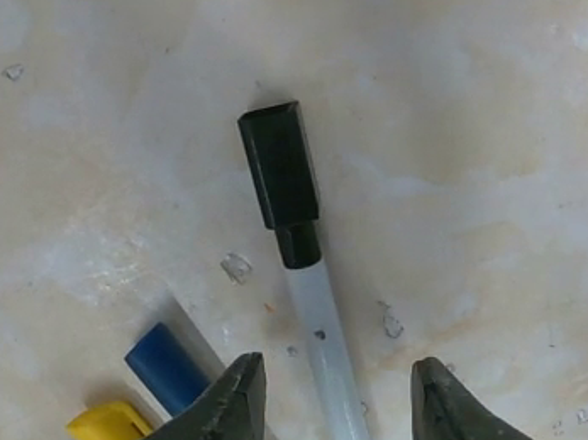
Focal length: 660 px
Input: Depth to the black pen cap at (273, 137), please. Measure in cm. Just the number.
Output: 13.2
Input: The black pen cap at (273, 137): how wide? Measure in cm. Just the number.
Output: 1.2
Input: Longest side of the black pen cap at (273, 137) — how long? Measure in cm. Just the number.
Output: 3.4
